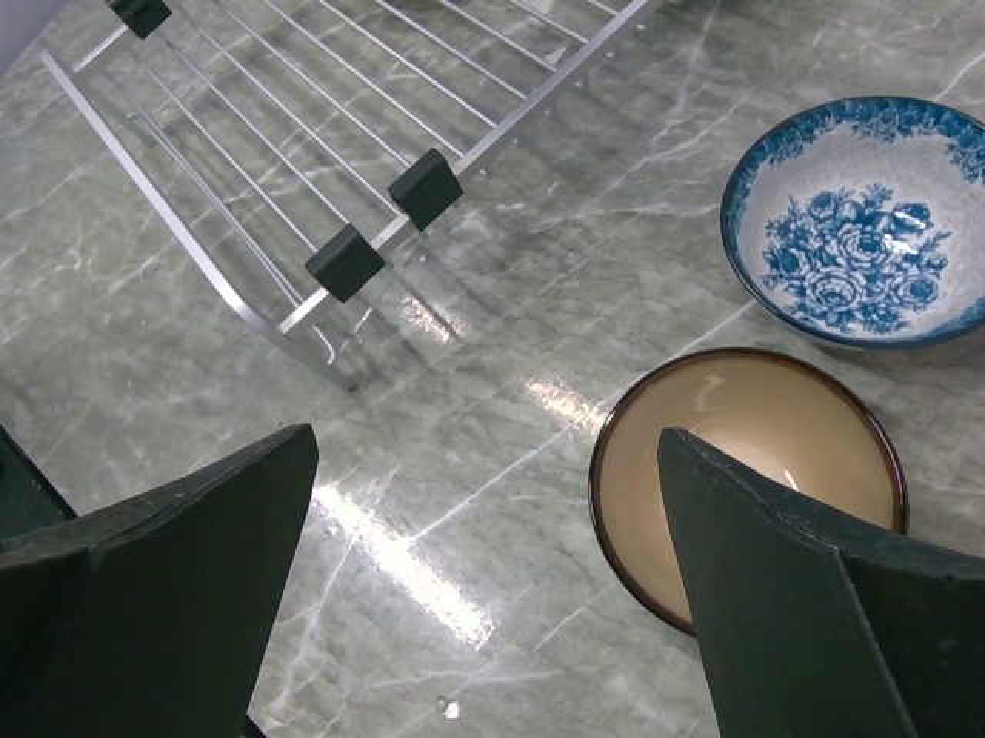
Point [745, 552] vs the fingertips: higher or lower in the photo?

lower

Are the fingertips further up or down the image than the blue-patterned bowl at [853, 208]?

down

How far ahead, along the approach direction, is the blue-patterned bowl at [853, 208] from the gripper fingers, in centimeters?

16.7 cm

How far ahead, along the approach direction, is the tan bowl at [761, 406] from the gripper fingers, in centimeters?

6.8 cm

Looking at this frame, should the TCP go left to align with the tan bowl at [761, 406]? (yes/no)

no

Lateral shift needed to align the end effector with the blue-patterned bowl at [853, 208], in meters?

right: 0.175 m

